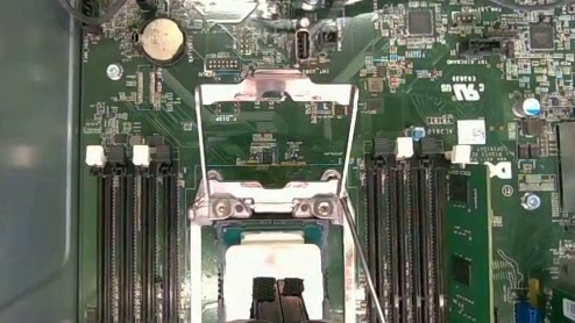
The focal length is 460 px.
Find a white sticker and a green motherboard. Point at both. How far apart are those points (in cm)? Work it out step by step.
White sticker: pixel (470, 130), depth ≈ 21.6 cm
Green motherboard: pixel (186, 85), depth ≈ 21.9 cm
Gap in the image plane ≈ 13.5 cm
Depth gap = 21.9 − 21.6 = 0.3 cm
Straight-line distance = √(gap in the image plane² + depth gap²) = √(13.5² + 0.3²) = 13.5 cm
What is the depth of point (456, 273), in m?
0.196
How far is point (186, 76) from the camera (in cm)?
21.9
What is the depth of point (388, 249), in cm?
21.1
